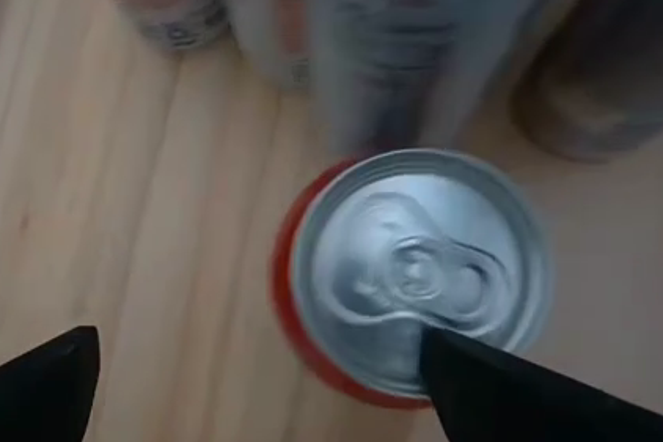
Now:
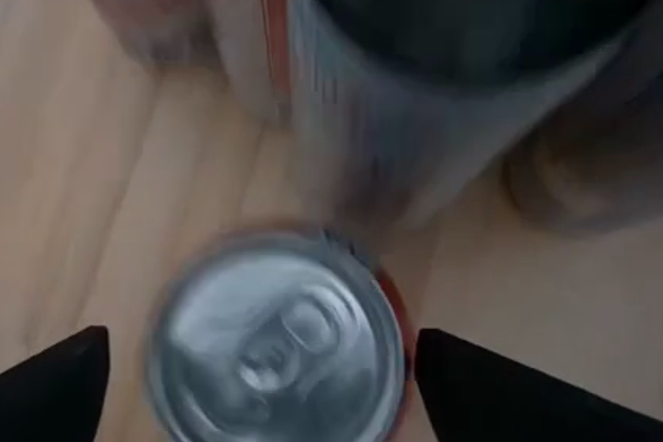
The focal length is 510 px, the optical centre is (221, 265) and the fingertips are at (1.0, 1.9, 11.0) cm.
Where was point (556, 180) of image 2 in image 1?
[566, 102]
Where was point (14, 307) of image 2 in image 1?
[62, 289]
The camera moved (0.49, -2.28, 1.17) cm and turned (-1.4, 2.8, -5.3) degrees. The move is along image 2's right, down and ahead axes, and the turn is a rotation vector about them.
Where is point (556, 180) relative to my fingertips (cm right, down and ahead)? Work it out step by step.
Match in image 1: (566, 102)
Lens distortion: small
Corrected for the turn = (566, 102) rotated by (1.4, -2.8, 5.3) degrees = (547, 124)
Shift in y = 124 - 180 = -56 px
Pixels from centre = 124 - 265 = -141 px
Depth = (focal length × move down - pixels from centre × move ahead) / shift = (510 × (-2.28) - (-141) × 1.17) / (-56) = (-1162.8 - (-164.97)) / (-56) = -997.83 / (-56) = 17.8 cm
Right of the camera = (x - centre x) × depth / focal length = (556 - 221) × 17.8 / 510 = 11.7 cm
Down from the camera = (y - centre y) × depth / focal length = (180 - 265) × 17.8 / 510 = -3.0 cm
Offset = (right, down, depth) - fingertips = (11.7, -3.0, 17.8) - (1.0, 1.9, 11.0) = (10.7, -4.9, 6.8) cm
Between the fingers? no
